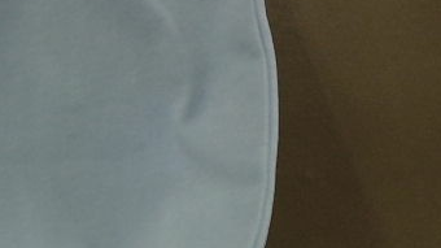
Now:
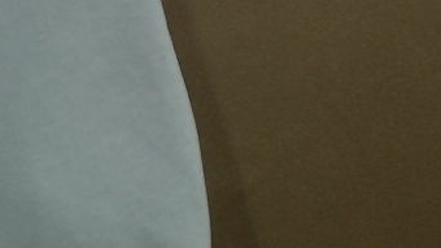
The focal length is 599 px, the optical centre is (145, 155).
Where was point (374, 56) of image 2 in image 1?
out of view
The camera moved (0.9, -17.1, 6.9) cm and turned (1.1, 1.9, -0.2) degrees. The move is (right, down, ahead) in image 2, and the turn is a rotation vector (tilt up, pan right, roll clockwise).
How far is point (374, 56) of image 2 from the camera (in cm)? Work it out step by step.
Match in image 1: out of view, so can't triangulate
Depth by eye: about 15.0 cm
